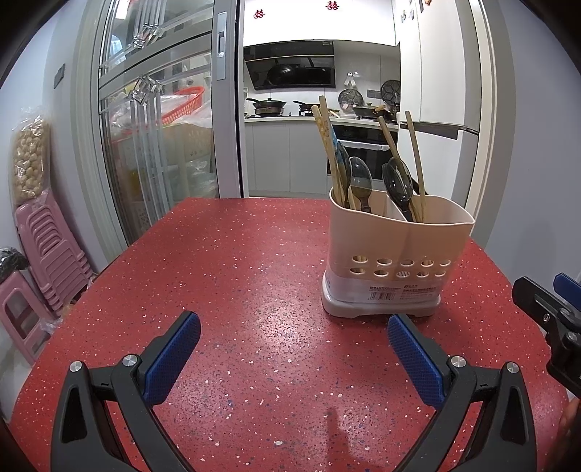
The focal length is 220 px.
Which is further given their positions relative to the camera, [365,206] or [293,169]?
[293,169]

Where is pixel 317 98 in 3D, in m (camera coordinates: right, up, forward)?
(0.269, 1.597, 1.998)

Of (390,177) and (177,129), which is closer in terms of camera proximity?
(390,177)

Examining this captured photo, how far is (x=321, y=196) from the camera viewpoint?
6.778 feet

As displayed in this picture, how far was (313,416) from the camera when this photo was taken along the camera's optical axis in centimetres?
15.3

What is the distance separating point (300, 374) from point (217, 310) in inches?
5.17

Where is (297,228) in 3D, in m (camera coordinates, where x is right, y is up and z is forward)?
(0.010, 0.037, 0.440)

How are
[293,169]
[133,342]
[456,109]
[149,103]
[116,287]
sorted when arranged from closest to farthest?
[133,342] → [116,287] → [456,109] → [149,103] → [293,169]

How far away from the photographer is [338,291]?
0.24 meters

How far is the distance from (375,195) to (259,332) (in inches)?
8.09

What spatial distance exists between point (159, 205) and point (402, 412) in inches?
34.54

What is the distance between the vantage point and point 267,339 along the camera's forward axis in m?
0.23

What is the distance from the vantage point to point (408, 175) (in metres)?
0.22

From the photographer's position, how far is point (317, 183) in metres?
2.01

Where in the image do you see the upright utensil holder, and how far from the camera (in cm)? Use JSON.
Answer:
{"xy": [395, 250], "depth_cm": 19.3}

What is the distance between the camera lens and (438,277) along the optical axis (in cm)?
21.0

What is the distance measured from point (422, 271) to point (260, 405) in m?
0.21

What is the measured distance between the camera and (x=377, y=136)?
165.2cm
